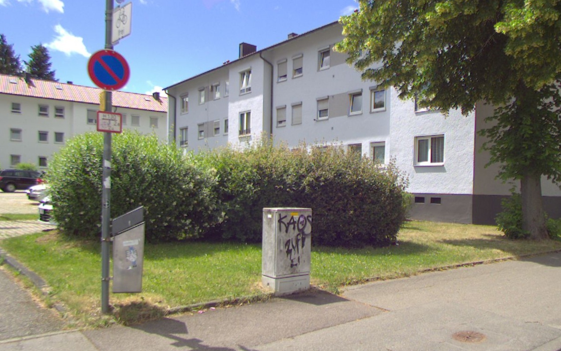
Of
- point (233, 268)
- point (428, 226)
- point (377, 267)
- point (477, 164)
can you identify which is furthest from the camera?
point (477, 164)

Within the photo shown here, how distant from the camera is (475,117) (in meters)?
17.3

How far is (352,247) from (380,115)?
1286 cm

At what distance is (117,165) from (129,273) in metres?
2.43

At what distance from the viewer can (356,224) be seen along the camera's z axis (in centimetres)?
996

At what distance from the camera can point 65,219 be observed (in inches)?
331

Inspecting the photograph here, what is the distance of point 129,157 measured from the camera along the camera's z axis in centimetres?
824

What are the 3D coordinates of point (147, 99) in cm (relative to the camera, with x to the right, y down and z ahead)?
(-1631, -891, 5835)

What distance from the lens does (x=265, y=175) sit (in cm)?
1000

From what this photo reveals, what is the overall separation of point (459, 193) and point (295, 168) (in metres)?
10.2

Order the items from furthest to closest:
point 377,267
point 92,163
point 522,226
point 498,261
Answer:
point 522,226 > point 498,261 > point 92,163 > point 377,267

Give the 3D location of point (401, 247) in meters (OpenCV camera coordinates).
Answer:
(2.67, 1.54, 10.11)

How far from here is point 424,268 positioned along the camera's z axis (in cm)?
783

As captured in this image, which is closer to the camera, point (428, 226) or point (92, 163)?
point (92, 163)

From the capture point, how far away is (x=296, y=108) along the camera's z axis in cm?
2702

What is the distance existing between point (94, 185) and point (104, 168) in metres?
0.33

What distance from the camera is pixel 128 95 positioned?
57.6 m

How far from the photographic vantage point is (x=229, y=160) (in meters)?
10.2

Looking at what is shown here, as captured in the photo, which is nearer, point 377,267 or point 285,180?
point 377,267

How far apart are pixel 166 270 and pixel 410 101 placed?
15554 millimetres

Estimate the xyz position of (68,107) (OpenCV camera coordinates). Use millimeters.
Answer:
(-22795, -6987, 51406)

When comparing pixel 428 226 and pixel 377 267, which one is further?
pixel 428 226

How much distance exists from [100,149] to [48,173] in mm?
1347
